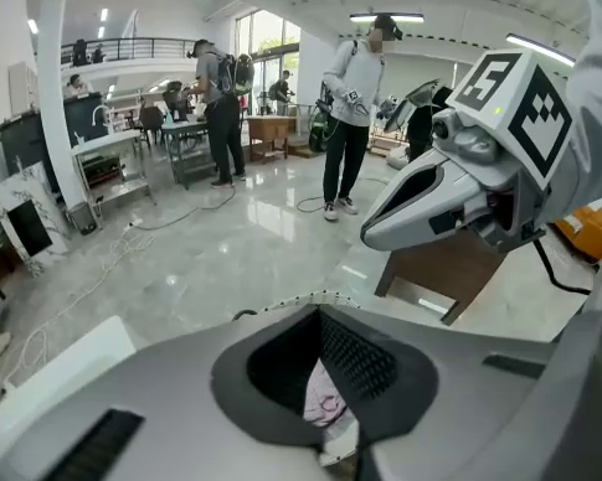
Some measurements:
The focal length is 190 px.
- nearer item, the spot at (180, 186) vs the spot at (273, 227): the spot at (273, 227)
- nearer item, the spot at (205, 148) vs the spot at (261, 255): the spot at (261, 255)
- nearer item, the spot at (225, 117) vs the spot at (165, 254): the spot at (165, 254)
